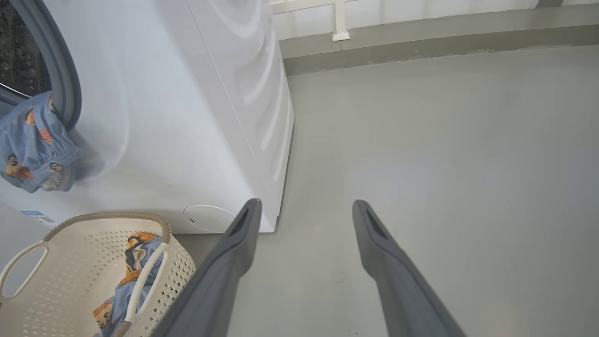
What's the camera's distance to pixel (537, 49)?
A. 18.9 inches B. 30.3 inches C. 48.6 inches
B
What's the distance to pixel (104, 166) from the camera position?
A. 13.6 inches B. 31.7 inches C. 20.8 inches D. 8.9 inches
A
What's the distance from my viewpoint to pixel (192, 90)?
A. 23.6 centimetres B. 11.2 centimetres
A
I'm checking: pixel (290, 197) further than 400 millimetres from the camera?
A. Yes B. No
A
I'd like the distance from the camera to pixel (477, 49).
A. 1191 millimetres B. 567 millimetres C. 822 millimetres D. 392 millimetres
C
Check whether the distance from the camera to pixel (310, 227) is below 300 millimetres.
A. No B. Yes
A
